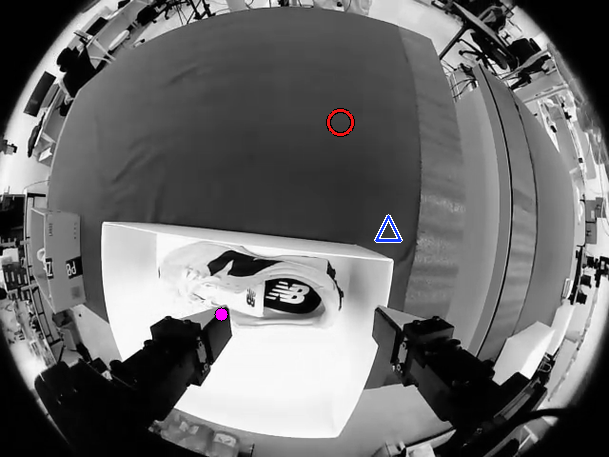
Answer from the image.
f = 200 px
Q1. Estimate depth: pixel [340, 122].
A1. 31.2 centimeters

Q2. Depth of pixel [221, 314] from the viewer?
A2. 9.7 centimeters

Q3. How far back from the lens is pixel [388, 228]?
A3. 31.9 centimeters

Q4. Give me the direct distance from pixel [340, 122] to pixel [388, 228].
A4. 20.4 centimeters

